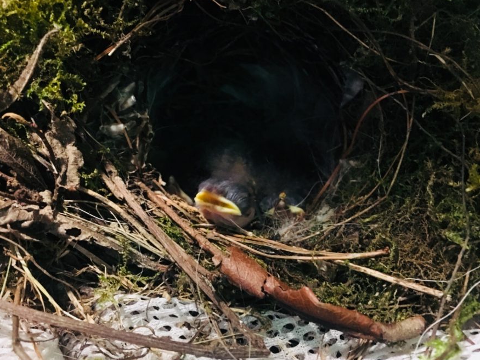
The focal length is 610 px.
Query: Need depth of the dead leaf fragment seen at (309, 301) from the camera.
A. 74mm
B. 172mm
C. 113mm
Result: B
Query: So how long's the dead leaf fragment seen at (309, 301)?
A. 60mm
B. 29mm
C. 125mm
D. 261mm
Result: A
